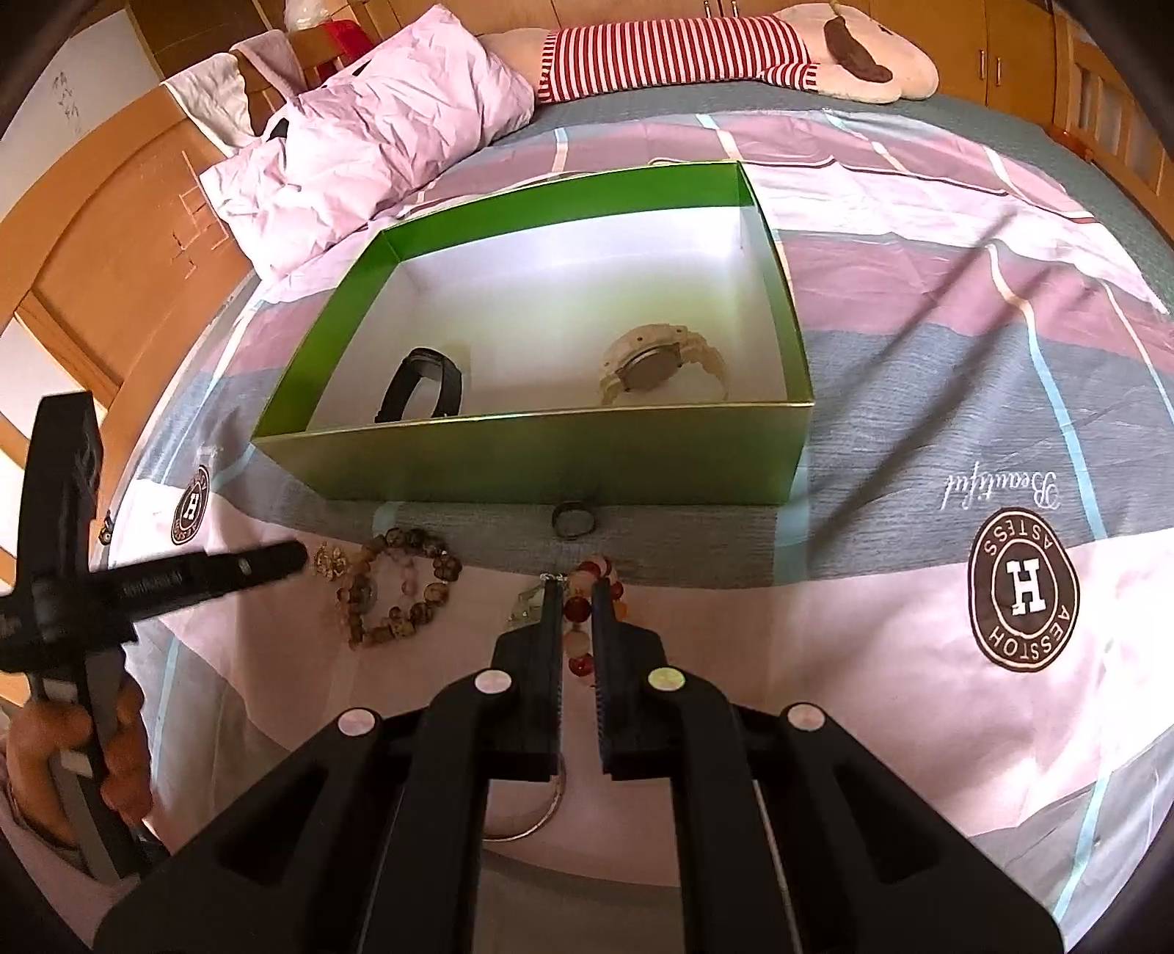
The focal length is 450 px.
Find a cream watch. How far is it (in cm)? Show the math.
Pixel: (642, 359)
Edges: (602, 366), (724, 360)
Size in pixels = sqrt((724 - 602)^2 + (366 - 360)^2) = 122 px
Actual size: about 5.8 cm
Distance = focal length * actual size / size in pixels = 450 * 5.8 / 122 = 21.4 cm
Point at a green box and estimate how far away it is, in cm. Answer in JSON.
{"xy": [731, 452], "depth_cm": 15.7}
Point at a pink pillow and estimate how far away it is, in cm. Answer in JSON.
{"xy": [368, 137], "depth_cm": 44.9}
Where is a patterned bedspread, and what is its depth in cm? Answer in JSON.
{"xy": [960, 392], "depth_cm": 18.1}
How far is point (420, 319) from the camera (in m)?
0.335
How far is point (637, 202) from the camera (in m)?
0.262
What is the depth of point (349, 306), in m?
0.277
